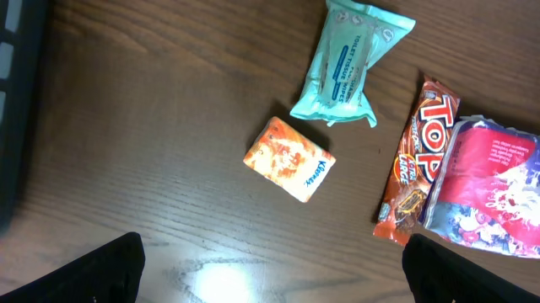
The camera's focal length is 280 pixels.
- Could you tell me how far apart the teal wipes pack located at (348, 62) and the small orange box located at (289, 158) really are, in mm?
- Just about 101mm.
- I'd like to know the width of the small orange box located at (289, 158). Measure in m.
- Probably around 0.052m.
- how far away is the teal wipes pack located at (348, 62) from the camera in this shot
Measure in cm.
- That's 24.3cm.
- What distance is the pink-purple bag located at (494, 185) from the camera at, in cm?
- I'd estimate 25.2cm.
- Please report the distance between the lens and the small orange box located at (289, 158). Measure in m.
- It's roughly 0.256m from the lens.
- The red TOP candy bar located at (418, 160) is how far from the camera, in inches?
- 11.3in, roughly.
